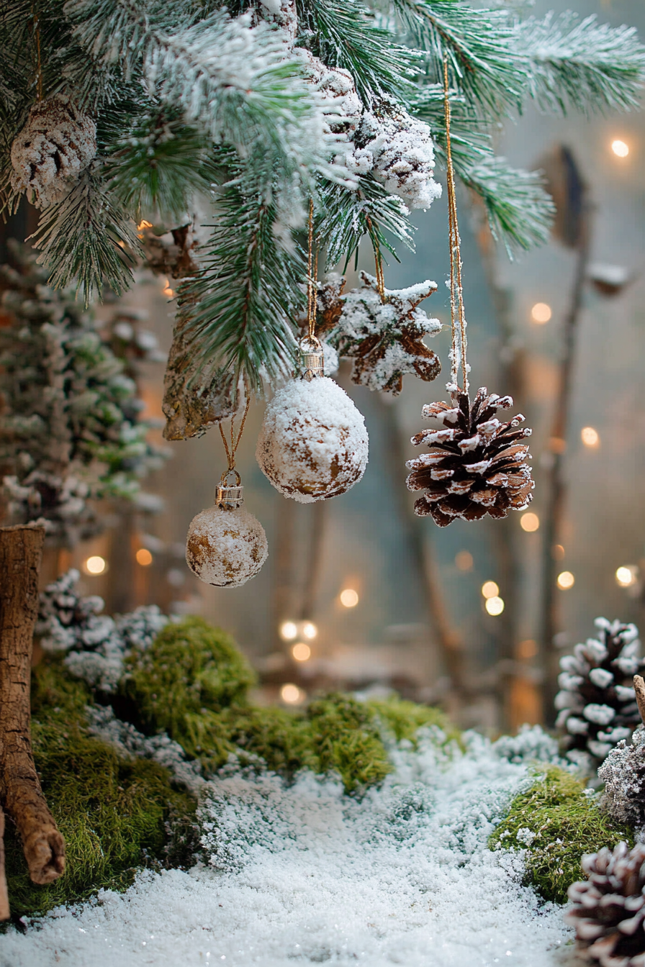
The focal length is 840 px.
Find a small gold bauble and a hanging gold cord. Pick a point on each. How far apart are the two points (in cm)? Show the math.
Small gold bauble: pixel (225, 542), depth ≈ 39.7 cm
Hanging gold cord: pixel (456, 249), depth ≈ 40.9 cm
Difference in the image plane ≈ 18.0 cm
Depth difference = 40.9 − 39.7 = 1.2 cm
Straight-line distance = √(difference in the image plane² + depth difference²) = √(18.0² + 1.2²) = 18.0 cm
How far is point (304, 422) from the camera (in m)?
0.357
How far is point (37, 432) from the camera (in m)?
0.613
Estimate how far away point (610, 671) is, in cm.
52.6
